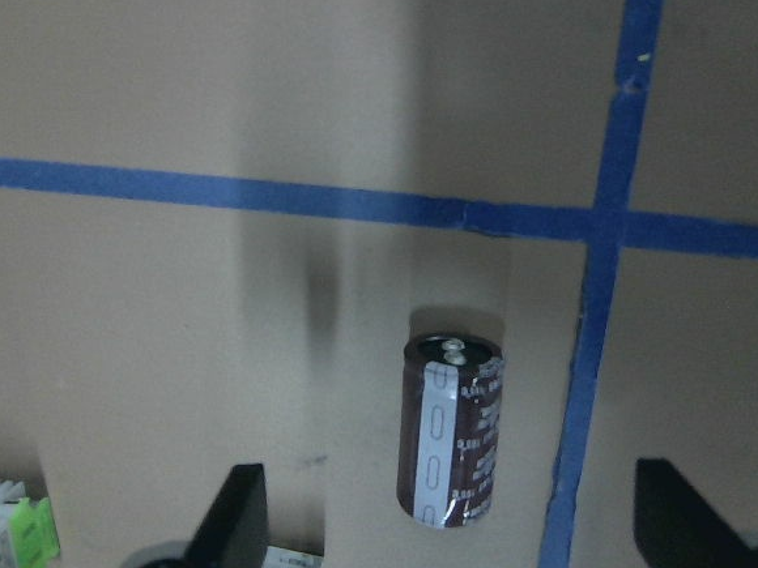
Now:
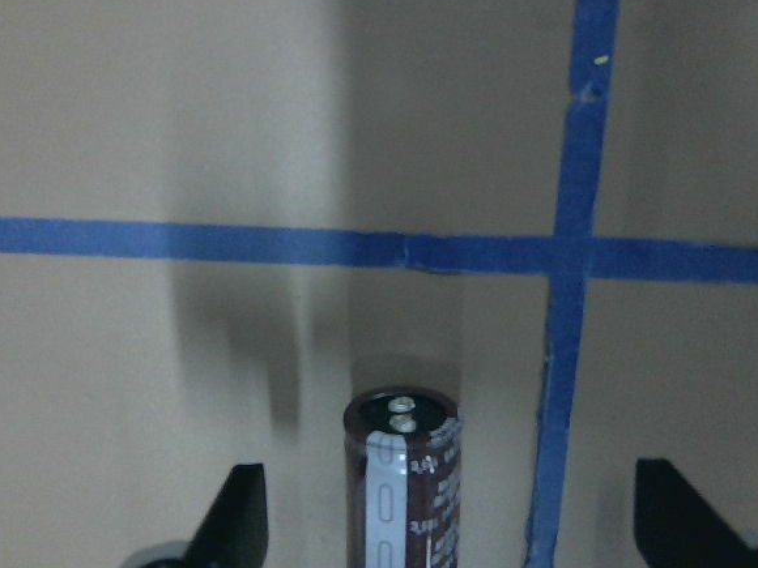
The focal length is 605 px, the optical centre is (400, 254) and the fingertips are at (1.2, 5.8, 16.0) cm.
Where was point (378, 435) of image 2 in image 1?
[434, 364]
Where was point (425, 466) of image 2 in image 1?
[473, 392]
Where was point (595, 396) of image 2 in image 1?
[621, 352]
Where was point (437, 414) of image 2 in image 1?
[484, 354]
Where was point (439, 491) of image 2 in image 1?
[483, 416]
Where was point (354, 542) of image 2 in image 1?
[408, 455]
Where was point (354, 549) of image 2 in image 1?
[407, 461]
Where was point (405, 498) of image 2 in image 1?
[454, 419]
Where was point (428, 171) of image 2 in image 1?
[486, 146]
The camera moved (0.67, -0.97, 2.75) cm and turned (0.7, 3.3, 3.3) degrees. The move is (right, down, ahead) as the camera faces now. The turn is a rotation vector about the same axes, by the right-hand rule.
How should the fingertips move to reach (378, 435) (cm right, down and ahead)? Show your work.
Match in image 1: (434, 364)
Lens distortion: small
With the camera's turn undone = (434, 364) rotated by (-0.7, -3.3, -3.3) degrees = (406, 370)
Disparity in y = 370 − 435 = -65 px
Pixels from centre = 370 − 254 = 116 px
Depth = (focal length × move down − pixels from centre × move ahead) ÷ disparity = (605 × (-0.97) − 116 × 2.75) ÷ (-65) = (-586.85 − 319) ÷ (-65) = -905.85 ÷ (-65) = 13.9 cm
Right of the camera = (x − centre x) × depth ÷ focal length = (378 − 400) × 13.9 ÷ 605 = -0.5 cm
Down from the camera = (y − centre y) × depth ÷ focal length = (435 − 254) × 13.9 ÷ 605 = 4.2 cm
From the fingertips = (right, down, depth) − fingertips = (-0.5, 4.2, 13.9) − (1.2, 5.8, 16.0) = (-1.7, -1.6, -2.1) cm
Would closing now pinch that exact spot? no
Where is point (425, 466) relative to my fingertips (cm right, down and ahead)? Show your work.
Match in image 1: (473, 392)
Lens distortion: small
With the camera's turn undone = (473, 392) rotated by (-0.7, -3.3, -3.3) degrees = (446, 396)
Disparity in y = 396 − 466 = -70 px
Pixels from centre = 396 − 254 = 142 px
Depth = (focal length × move down − pixels from centre × move ahead) ÷ disparity = (605 × (-0.97) − 142 × 2.75) ÷ (-70) = (-586.85 − 390.5) ÷ (-70) = -977.35 ÷ (-70) = 14.0 cm
Right of the camera = (x − centre x) × depth ÷ focal length = (425 − 400) × 14.0 ÷ 605 = 0.6 cm
Down from the camera = (y − centre y) × depth ÷ focal length = (466 − 254) × 14.0 ÷ 605 = 4.9 cm
From the fingertips = (right, down, depth) − fingertips = (0.6, 4.9, 14.0) − (1.2, 5.8, 16.0) = (-0.6, -0.9, -2.0) cm
Would closing now pinch that exact spot? maybe
